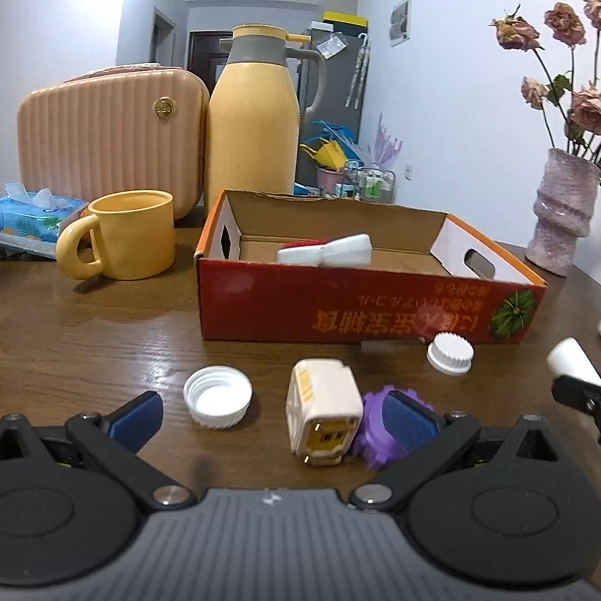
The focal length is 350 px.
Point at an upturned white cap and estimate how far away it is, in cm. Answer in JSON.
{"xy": [217, 395], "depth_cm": 20.5}
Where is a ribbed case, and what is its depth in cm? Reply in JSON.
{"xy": [108, 138], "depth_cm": 40.9}
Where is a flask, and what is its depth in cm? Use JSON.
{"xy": [254, 124], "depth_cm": 42.5}
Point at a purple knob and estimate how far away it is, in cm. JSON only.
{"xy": [372, 439], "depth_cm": 17.5}
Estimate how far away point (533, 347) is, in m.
0.298
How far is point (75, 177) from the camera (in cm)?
43.1
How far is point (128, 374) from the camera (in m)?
0.231
